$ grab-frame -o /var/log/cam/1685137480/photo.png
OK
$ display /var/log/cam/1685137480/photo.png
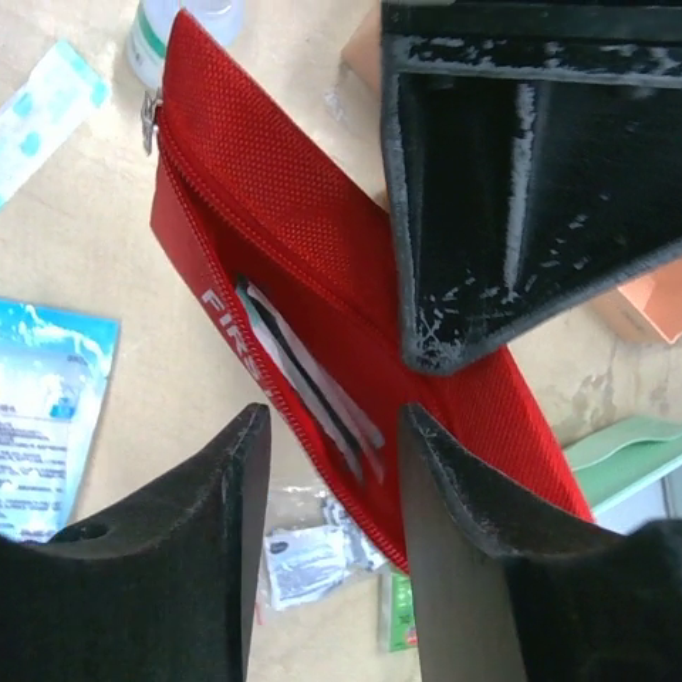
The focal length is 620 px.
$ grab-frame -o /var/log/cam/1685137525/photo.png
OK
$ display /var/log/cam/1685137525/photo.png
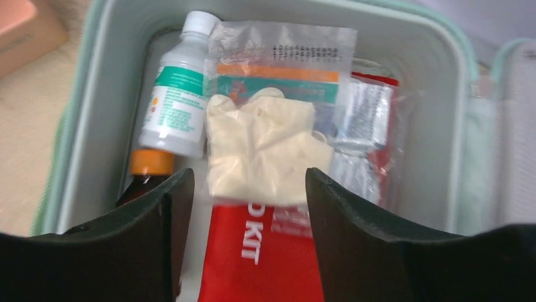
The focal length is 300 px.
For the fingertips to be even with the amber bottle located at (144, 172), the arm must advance 0.023 m.
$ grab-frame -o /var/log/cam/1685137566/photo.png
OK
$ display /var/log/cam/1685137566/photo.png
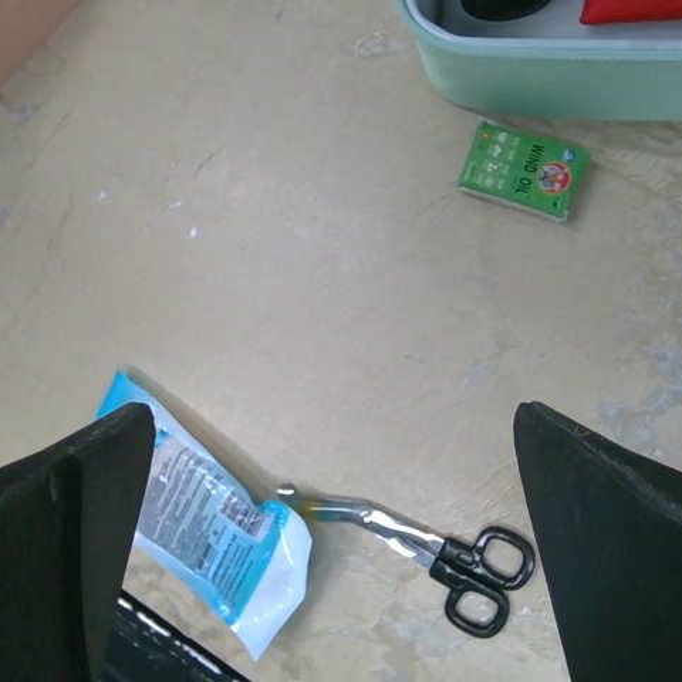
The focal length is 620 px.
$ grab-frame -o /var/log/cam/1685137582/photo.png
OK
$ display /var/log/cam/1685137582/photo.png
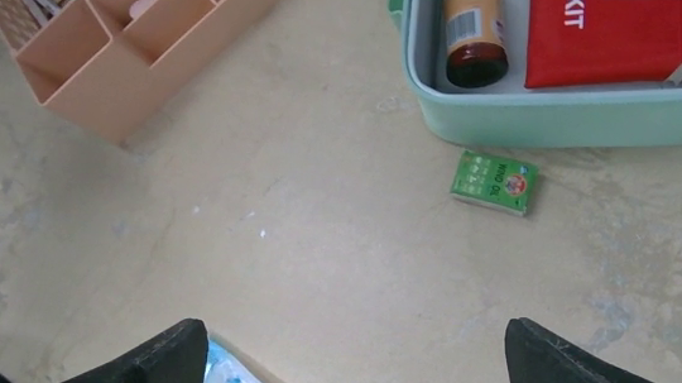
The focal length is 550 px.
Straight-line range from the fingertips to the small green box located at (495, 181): 0.279 m.
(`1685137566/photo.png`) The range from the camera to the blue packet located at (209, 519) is 0.359 m.
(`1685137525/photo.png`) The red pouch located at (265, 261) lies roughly 0.090 m from the fingertips.
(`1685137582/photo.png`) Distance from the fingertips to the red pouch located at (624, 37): 0.341 m.
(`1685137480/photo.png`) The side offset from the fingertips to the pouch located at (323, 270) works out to 0.002 m to the left.
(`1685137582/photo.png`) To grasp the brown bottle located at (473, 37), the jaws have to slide right.
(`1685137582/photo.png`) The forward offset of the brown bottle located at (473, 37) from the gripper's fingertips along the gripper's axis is 0.287 m.
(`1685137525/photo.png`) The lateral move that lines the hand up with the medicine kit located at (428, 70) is 0.124 m to the right.
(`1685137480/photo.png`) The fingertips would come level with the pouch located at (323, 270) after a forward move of 0.025 m.
